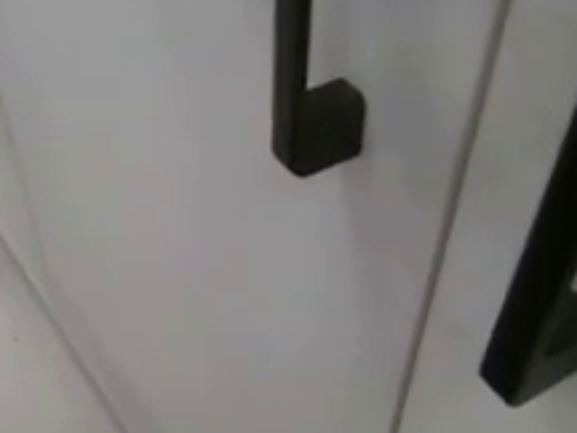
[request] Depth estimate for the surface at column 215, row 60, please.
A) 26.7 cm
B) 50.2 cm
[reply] A
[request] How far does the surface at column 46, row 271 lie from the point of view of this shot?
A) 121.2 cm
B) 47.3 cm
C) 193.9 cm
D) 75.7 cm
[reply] D
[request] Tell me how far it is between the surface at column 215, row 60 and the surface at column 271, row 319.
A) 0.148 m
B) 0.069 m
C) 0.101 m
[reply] C
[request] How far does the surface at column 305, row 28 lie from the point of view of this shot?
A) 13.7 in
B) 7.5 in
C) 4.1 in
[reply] B
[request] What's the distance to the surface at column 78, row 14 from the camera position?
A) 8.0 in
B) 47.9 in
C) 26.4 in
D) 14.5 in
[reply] D
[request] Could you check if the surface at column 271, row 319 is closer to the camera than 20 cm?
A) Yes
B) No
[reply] B
